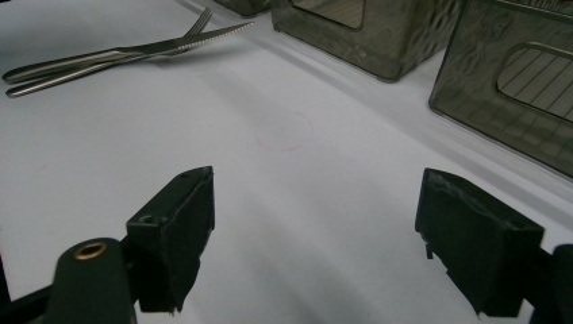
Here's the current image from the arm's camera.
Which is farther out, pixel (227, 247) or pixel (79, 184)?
pixel (79, 184)

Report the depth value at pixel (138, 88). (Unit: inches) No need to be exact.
10

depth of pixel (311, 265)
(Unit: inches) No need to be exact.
6

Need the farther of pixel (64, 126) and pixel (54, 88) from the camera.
pixel (54, 88)

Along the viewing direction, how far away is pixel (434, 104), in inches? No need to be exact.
8

